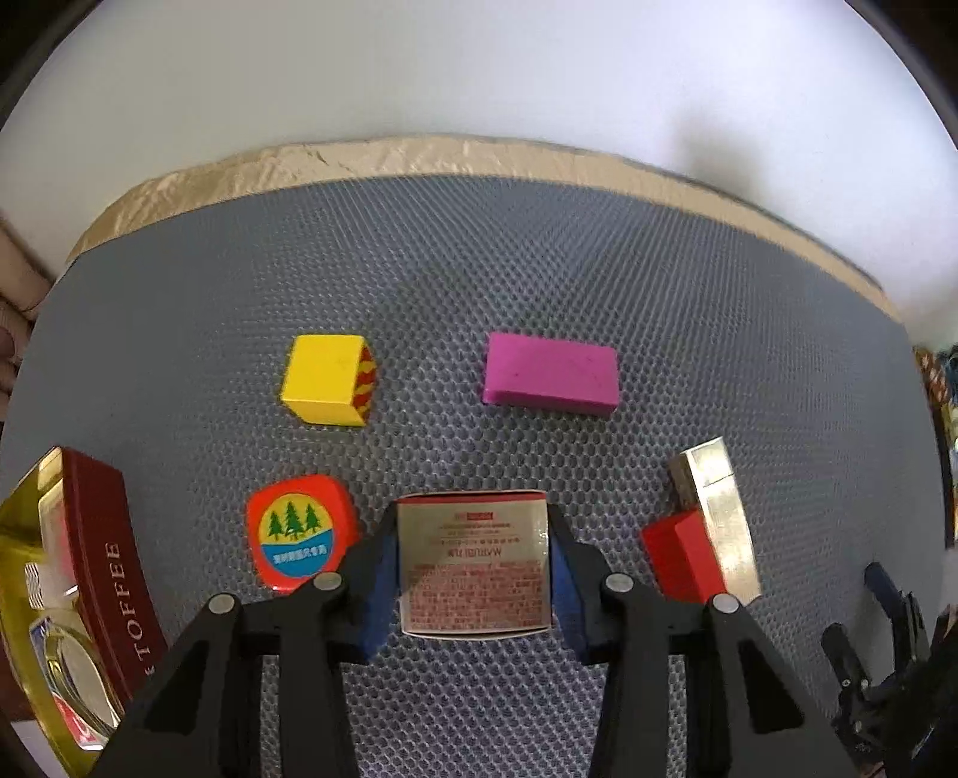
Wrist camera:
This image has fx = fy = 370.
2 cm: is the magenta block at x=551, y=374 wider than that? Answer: yes
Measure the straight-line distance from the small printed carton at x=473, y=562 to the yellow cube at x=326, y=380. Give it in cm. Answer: ~9.1 cm
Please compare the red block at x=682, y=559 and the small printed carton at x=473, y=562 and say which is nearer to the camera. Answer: the small printed carton
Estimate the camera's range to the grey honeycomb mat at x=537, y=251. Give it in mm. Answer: ~196 mm
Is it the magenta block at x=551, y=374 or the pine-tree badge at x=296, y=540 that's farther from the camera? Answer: the magenta block
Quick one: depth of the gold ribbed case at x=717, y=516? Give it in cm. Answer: ~13.0 cm
